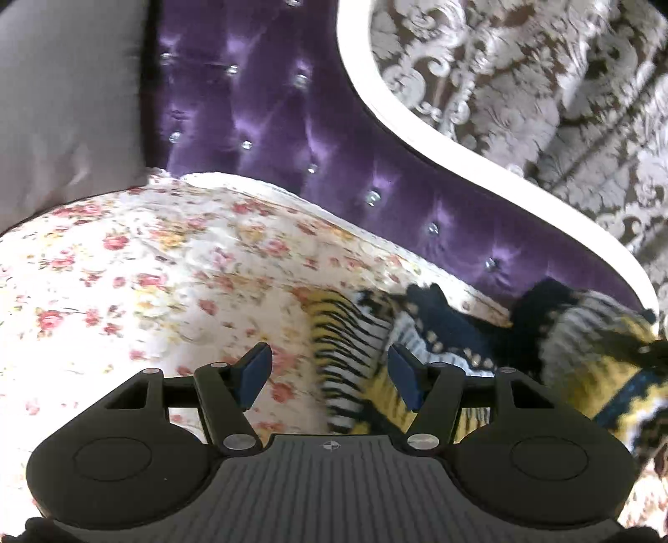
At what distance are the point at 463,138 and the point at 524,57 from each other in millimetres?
161

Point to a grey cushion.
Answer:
(63, 104)

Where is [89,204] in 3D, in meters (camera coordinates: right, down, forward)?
(-0.240, -0.074, 0.235)

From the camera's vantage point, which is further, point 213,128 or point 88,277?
point 213,128

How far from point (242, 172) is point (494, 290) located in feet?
1.245

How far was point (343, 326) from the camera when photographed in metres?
0.246

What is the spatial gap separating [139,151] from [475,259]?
0.436m

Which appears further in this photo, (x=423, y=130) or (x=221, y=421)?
(x=423, y=130)

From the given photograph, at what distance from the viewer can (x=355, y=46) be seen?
333 mm

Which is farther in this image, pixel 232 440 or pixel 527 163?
pixel 527 163

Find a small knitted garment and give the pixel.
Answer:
[438,347]

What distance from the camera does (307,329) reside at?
0.785ft

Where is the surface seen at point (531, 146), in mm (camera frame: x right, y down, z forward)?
(276, -180, 332)

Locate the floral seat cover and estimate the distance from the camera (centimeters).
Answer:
(137,267), 21.2 centimeters

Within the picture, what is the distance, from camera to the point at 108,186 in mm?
256

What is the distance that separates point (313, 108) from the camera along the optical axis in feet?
1.159

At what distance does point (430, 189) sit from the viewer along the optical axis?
374mm

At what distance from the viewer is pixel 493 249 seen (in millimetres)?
369

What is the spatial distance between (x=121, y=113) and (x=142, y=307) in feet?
0.678

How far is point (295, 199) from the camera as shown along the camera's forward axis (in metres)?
0.385
